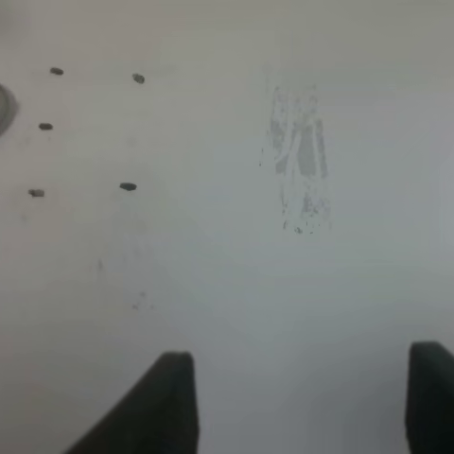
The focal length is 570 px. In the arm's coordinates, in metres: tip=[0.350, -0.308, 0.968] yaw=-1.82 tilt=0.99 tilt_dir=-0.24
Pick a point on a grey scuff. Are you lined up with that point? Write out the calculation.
Grey scuff: at (299, 160)
Where the gripper would land if it went straight down: below the picture
Gap right in the picture ≈ 0.016 m
Gap up in the picture ≈ 0.277 m
Picture right, in the arm's axes = (cos(yaw), sin(yaw)) = (cos(-1.82), sin(-1.82)) = (-0.247, -0.969)
Picture up, in the arm's axes = (-sin(yaw), cos(yaw)) = (0.969, -0.247)
Move = gap right × picture right + gap up × picture up = 0.016 × (-0.247, -0.969) + 0.277 × (0.969, -0.247) = (0.264, -0.084) m
Goal = tip + move = (0.350, -0.308) + (0.264, -0.084) = (0.614, -0.392) m
Length of the move = √(0.264² + (-0.084)²) = 0.277 m
Lined up (within 0.02 m)? 0.277 ≥ 0.02, so no
